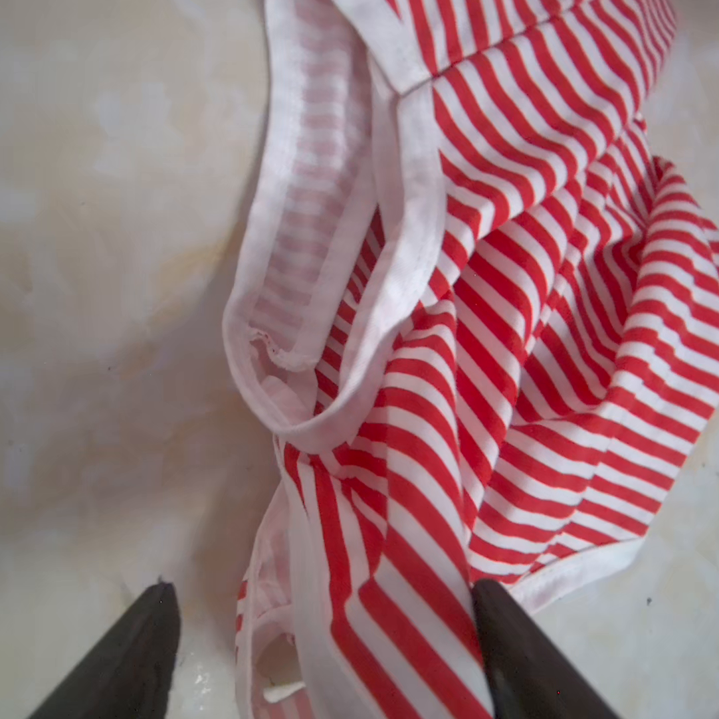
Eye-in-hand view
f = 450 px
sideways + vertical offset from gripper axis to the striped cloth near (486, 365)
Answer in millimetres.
Shift 55 millimetres right and 24 millimetres up.
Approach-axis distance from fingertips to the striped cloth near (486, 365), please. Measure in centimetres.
That'd be 6 centimetres.
